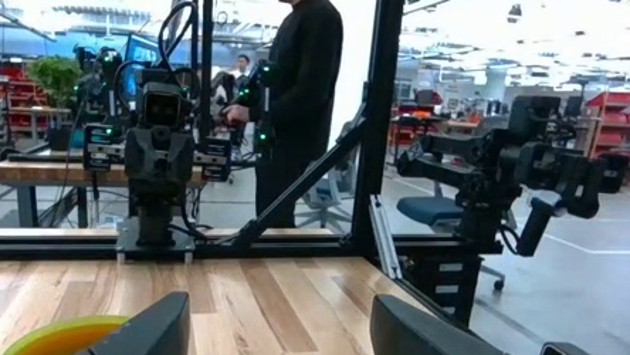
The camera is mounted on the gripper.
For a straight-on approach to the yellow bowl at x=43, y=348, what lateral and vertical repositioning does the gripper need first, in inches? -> 6.1in left; 5.1in down.
